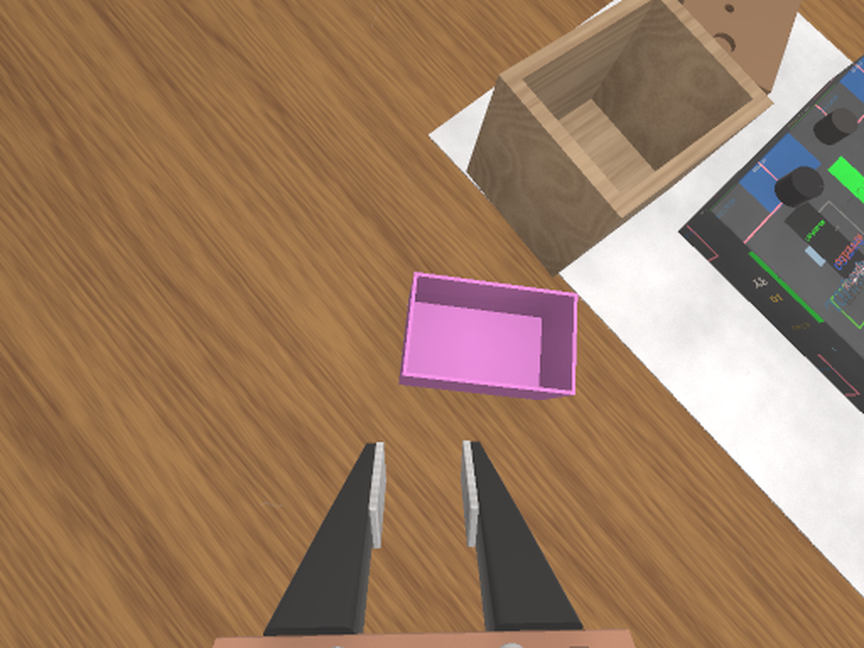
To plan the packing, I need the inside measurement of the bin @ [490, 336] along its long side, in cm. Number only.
8.2
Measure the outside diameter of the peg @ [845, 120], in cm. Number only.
1.8
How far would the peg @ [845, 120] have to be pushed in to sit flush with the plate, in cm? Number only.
1.2
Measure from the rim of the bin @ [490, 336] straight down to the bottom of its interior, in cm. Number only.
4.8
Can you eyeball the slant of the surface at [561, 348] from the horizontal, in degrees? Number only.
90
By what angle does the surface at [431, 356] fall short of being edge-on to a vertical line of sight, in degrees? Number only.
90
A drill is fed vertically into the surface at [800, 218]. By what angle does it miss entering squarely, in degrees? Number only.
0
